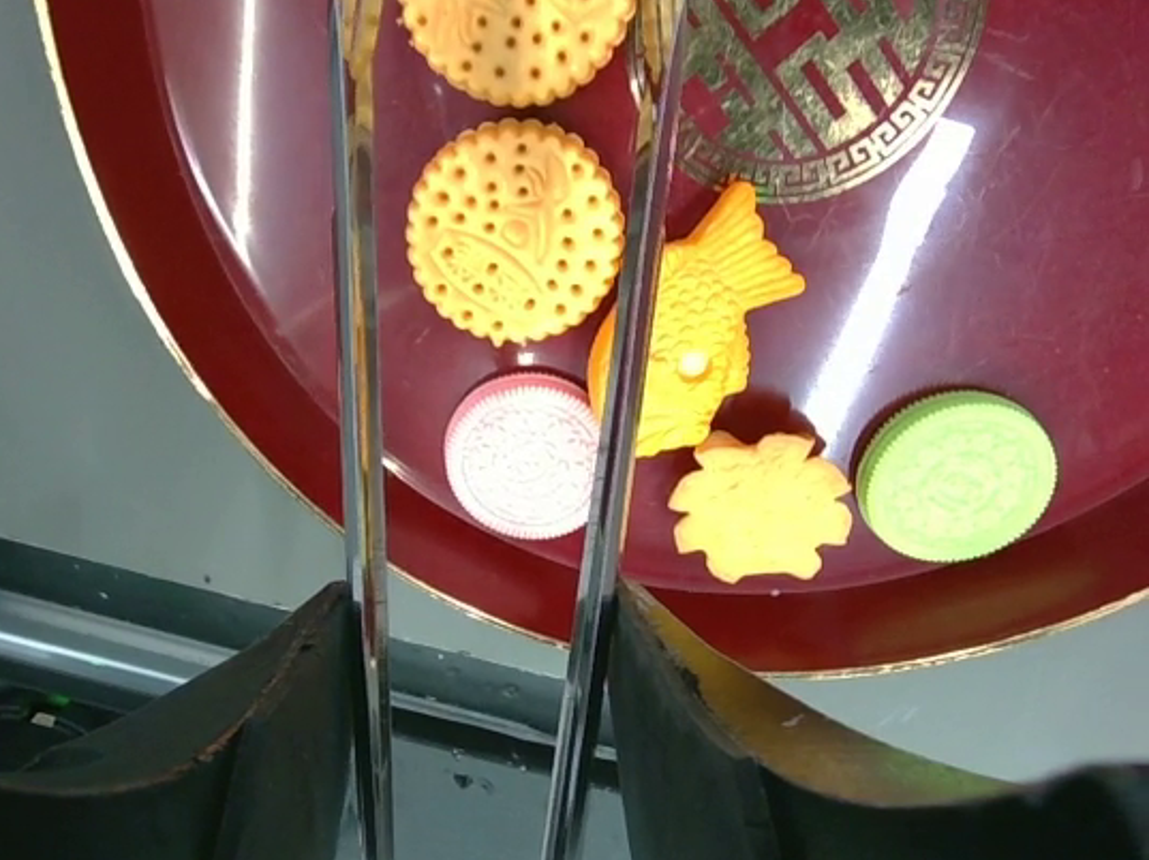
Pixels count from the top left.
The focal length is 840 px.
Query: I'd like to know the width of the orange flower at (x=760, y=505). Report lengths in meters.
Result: 0.042 m
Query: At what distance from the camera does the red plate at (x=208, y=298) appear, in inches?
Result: 7.9 in
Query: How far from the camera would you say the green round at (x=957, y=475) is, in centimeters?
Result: 20.0 cm
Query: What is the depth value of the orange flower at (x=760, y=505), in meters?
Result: 0.205 m
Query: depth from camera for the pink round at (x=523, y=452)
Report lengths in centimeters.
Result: 21.3 cm
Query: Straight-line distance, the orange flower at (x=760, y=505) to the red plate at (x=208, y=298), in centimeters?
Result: 14.3 cm
